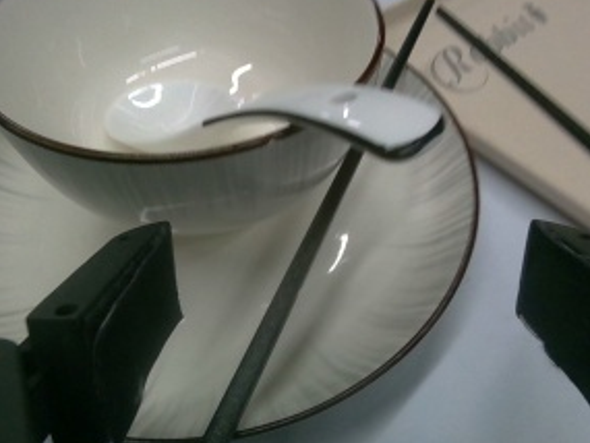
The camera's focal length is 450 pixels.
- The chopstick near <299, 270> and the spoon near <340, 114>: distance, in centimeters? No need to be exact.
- Approximately 8 cm
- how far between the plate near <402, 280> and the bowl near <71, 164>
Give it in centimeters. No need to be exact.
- Approximately 10 cm
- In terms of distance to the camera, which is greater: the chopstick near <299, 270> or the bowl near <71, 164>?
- The chopstick
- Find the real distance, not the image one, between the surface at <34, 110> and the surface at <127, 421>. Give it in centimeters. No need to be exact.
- Approximately 10 cm
